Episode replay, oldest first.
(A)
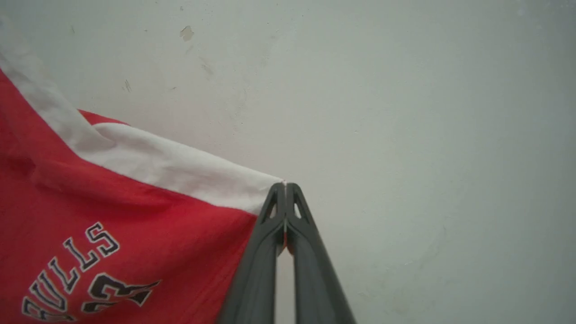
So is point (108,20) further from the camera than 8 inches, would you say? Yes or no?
yes
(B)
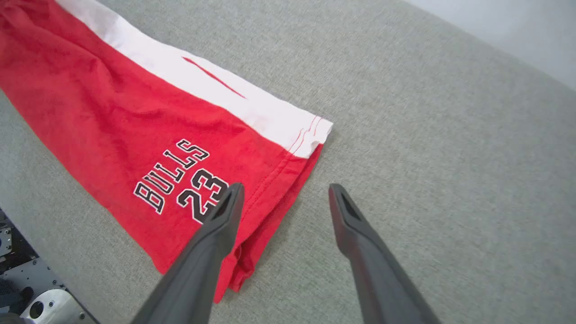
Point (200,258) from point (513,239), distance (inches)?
about 9.2 inches
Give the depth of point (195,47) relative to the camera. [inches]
about 8.8 inches
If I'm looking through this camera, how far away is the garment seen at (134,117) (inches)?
about 7.4 inches
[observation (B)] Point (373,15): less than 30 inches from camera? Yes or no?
yes
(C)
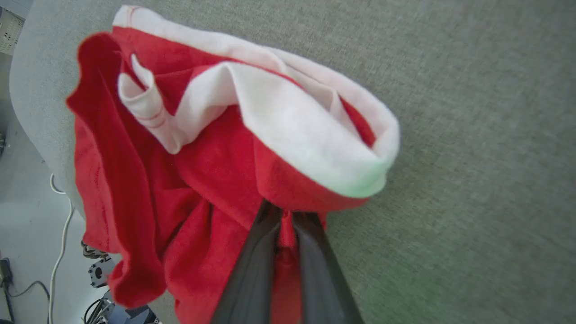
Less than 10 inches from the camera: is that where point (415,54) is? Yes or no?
yes
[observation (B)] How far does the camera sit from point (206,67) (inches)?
about 8.3 inches
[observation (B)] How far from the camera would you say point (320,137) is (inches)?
about 7.2 inches
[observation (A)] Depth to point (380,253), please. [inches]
about 8.9 inches
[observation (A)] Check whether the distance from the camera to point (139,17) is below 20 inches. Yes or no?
yes
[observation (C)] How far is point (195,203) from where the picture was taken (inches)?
about 4.7 inches
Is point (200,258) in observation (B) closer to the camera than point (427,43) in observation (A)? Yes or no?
yes
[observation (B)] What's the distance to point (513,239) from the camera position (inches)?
about 6.6 inches
